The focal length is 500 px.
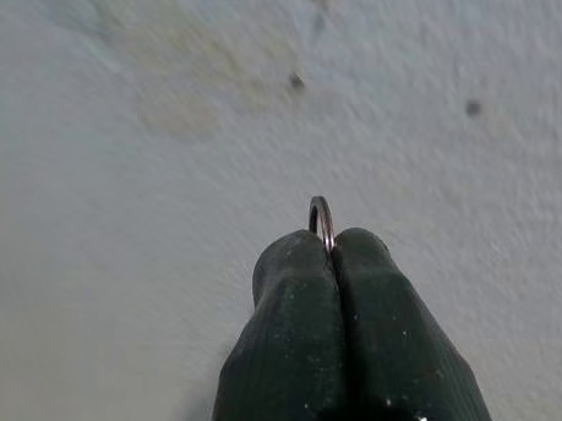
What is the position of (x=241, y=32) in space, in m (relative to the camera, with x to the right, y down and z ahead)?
(-0.012, -0.057, 0.162)

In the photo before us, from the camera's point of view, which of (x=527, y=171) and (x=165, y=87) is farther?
(x=165, y=87)

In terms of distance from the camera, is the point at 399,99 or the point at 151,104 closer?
the point at 399,99

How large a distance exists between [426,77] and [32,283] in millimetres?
271

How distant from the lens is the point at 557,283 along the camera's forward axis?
14.1 centimetres

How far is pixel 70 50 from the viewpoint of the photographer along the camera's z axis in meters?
0.204

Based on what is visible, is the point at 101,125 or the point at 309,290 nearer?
the point at 309,290

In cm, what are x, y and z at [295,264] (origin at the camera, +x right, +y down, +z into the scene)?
(0.2, 0.9, 8.0)

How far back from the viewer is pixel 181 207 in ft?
0.686

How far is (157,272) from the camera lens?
0.236 meters

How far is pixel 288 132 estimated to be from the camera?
0.168 meters

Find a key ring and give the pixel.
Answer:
[322, 216]

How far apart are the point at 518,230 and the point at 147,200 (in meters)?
0.149

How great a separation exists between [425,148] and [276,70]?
0.177 feet

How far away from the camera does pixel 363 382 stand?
0.195ft

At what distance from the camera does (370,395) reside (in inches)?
2.27

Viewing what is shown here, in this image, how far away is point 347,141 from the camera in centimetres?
15.8

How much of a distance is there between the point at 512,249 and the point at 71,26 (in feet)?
0.591
